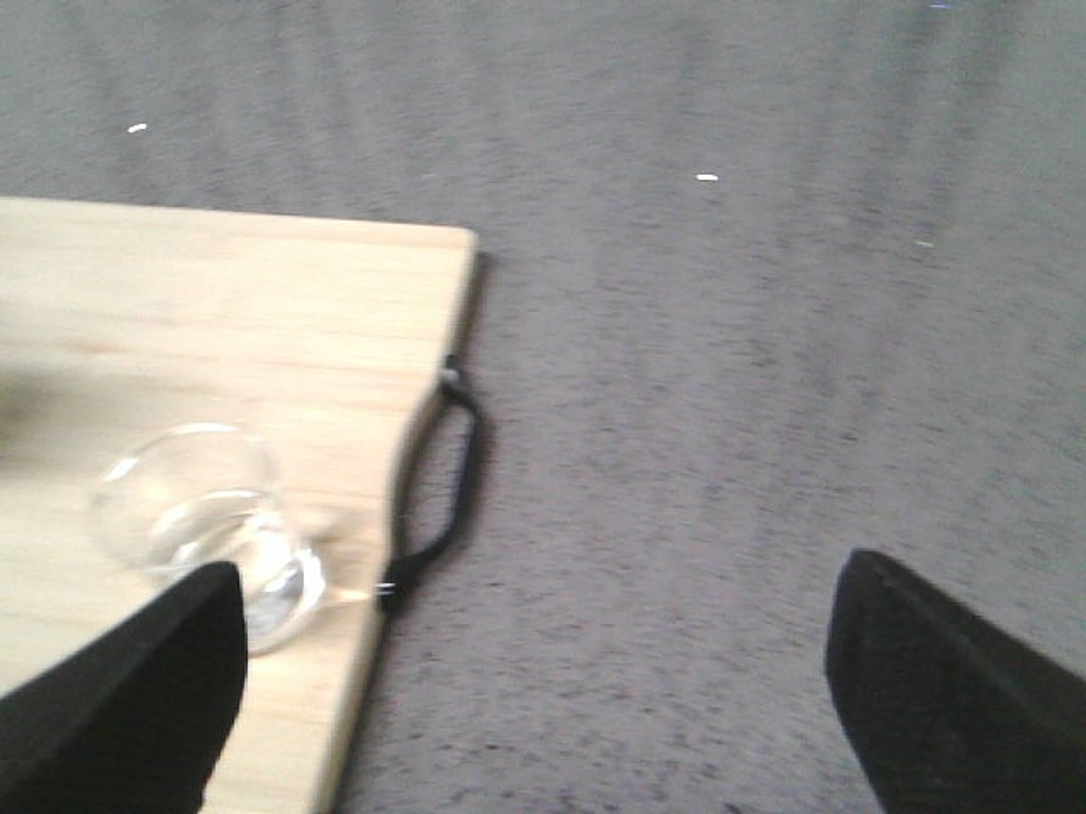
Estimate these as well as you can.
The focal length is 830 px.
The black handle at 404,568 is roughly 0.030 m across.
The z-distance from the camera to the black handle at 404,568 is 0.282 m.
